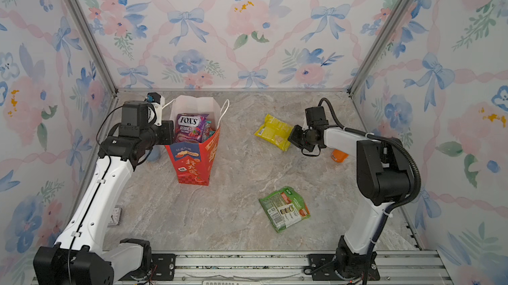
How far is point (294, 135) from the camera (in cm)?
93.4
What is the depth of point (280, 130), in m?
1.048
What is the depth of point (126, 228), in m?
0.826
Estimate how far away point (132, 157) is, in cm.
52.5
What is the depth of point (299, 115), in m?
1.143
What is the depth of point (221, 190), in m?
0.910
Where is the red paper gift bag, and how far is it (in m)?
(192, 162), 0.810 m
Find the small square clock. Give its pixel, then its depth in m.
(115, 219), 0.818 m
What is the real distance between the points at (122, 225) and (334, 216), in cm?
72.0
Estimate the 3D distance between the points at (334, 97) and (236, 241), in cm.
81.5
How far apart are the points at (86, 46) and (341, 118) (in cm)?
114.5
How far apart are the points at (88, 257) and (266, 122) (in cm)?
82.3
